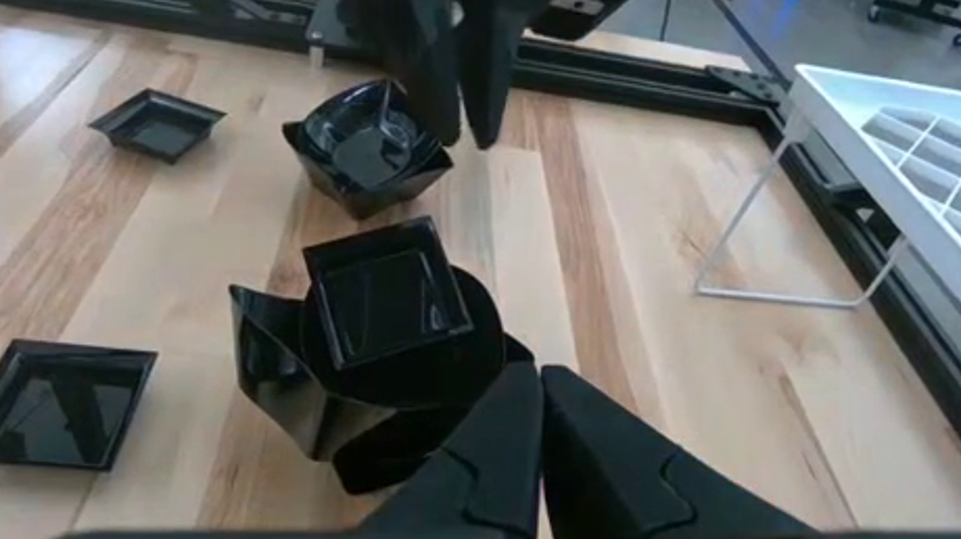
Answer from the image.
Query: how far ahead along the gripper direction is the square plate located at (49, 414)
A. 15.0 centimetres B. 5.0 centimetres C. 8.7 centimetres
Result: A
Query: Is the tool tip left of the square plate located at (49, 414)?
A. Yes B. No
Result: B
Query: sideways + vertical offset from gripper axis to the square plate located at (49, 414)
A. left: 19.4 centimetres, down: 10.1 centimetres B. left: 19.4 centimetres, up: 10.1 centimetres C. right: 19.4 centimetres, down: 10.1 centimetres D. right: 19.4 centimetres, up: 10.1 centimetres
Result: A
